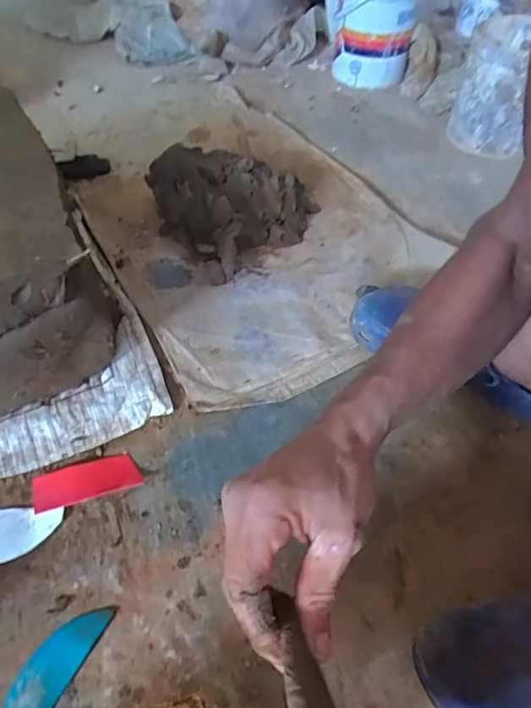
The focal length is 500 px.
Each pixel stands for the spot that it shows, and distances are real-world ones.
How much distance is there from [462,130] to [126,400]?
0.75 metres

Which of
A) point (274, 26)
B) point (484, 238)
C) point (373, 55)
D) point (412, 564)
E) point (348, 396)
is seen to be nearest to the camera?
point (348, 396)

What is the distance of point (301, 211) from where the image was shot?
0.78 meters

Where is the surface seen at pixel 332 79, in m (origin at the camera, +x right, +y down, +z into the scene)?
(0.148, -0.604, 1.093)

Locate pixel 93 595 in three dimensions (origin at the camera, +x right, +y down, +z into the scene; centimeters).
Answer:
(-15.9, 22.3, 45.8)

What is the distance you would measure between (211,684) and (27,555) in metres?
0.21

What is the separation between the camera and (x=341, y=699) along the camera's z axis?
0.41 m

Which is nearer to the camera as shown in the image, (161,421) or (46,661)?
(46,661)

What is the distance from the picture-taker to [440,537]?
491 mm

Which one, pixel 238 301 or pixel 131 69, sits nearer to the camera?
pixel 238 301

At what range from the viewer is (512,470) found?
532 mm

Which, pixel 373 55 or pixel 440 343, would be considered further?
pixel 373 55

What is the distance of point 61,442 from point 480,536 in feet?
1.48

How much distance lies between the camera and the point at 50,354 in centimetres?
51.8

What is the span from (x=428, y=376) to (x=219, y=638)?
0.30 m

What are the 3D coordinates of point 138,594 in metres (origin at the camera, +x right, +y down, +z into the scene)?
(-0.118, 0.223, 0.460)

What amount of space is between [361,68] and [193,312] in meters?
0.71

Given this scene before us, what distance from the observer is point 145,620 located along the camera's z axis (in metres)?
0.45

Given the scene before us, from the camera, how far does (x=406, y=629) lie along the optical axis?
44.9 cm

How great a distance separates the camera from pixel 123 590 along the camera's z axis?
46.1 centimetres

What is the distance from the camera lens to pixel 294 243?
2.489 feet

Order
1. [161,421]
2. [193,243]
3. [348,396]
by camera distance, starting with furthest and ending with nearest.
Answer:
[193,243] → [161,421] → [348,396]

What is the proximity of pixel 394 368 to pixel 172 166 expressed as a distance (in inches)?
20.92
